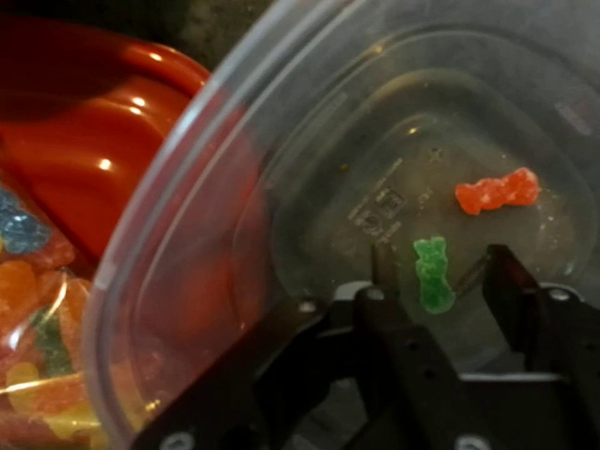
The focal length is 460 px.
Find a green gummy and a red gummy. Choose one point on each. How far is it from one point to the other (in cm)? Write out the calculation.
Green gummy: pixel (433, 275), depth ≈ 17.9 cm
Red gummy: pixel (498, 190), depth ≈ 16.6 cm
Offset across the image ≈ 3.9 cm
Depth offset = 17.9 - 16.6 = 1.3 cm
Distance = sqrt(offset across the image^2 + depth offset^2) = sqrt(3.9^2 + 1.3^2) = 4.1 cm
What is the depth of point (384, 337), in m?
0.099
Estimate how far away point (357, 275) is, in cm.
18.0
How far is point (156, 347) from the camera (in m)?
0.109
